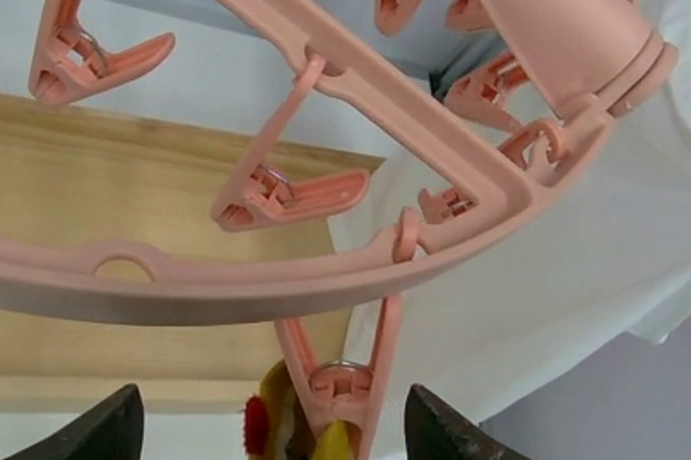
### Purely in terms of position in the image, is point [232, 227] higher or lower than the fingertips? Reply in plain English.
In the image, point [232, 227] appears higher than the fingertips.

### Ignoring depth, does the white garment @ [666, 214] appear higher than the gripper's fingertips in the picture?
Yes.

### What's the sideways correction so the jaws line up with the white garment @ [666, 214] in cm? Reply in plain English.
About 17.7 cm right, I think.

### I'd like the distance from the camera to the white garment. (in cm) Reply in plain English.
It's about 30.4 cm away.

